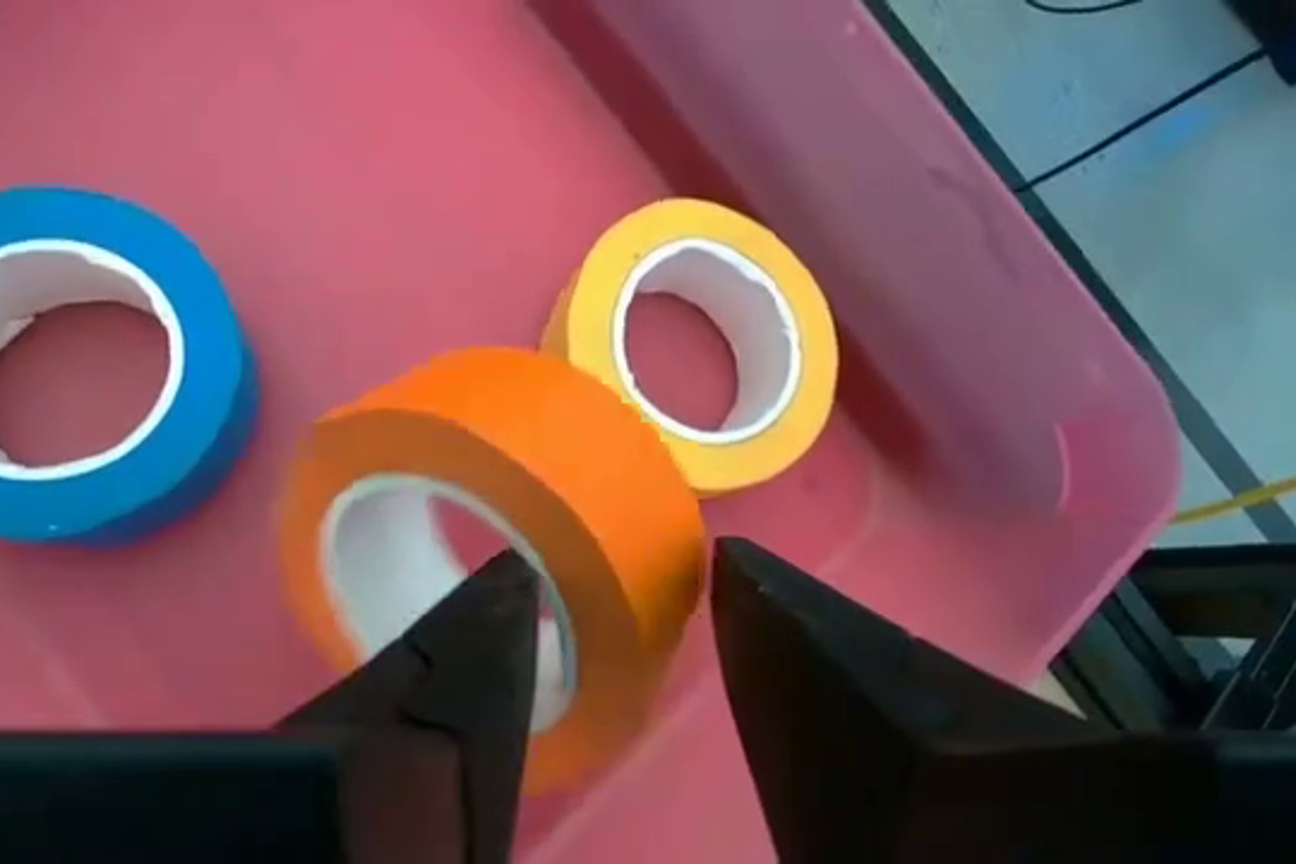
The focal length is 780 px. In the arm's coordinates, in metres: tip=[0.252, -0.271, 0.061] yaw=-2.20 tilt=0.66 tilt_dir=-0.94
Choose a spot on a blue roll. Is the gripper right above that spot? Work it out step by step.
Blue roll: at (37, 358)
Spot straight below the gripper: (622, 572)
Error right in the picture ≈ -0.099 m
Error up in the picture ≈ 0.043 m
Picture right, in the arm's axes = (cos(yaw), sin(yaw)) = (cos(-2.20), sin(-2.20)) = (-0.589, -0.808)
Picture up, in the arm's axes = (-sin(yaw), cos(yaw)) = (0.808, -0.589)
Move = error right × picture right + error up × picture up = -0.099 × (-0.589, -0.808) + 0.043 × (0.808, -0.589) = (0.093, 0.055) m
Target = tip + move = (0.252, -0.271) + (0.093, 0.055) = (0.345, -0.216) m
Distance to move = √(0.093² + 0.055²) = 0.108 m
Lined up (within 0.02 m)? 0.108 ≥ 0.02, so no
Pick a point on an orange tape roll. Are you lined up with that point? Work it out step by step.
Orange tape roll: at (498, 495)
Spot straight below the gripper: (622, 572)
Error right in the picture ≈ -0.020 m
Error up in the picture ≈ 0.007 m
Picture right, in the arm's axes = (cos(yaw), sin(yaw)) = (cos(-2.20), sin(-2.20)) = (-0.589, -0.808)
Picture up, in the arm's axes = (-sin(yaw), cos(yaw)) = (0.808, -0.589)
Move = error right × picture right + error up × picture up = -0.020 × (-0.589, -0.808) + 0.007 × (0.808, -0.589) = (0.017, 0.012) m
Target = tip + move = (0.252, -0.271) + (0.017, 0.012) = (0.269, -0.259) m
Distance to move = √(0.017² + 0.012²) = 0.021 m
Lined up (within 0.02 m)? 0.021 ≥ 0.02, so no
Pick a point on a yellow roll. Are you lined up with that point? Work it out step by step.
Yellow roll: at (702, 337)
Spot straight below the gripper: (622, 572)
Error right in the picture ≈ 0.039 m
Error up in the picture ≈ 0.062 m
Picture right, in the arm's axes = (cos(yaw), sin(yaw)) = (cos(-2.20), sin(-2.20)) = (-0.589, -0.808)
Picture up, in the arm's axes = (-sin(yaw), cos(yaw)) = (0.808, -0.589)
Move = error right × picture right + error up × picture up = 0.039 × (-0.589, -0.808) + 0.062 × (0.808, -0.589) = (0.027, -0.068) m
Target = tip + move = (0.252, -0.271) + (0.027, -0.068) = (0.279, -0.339) m
Distance to move = √(0.027² + (-0.068)²) = 0.073 m
Lined up (within 0.02 m)? 0.073 ≥ 0.02, so no
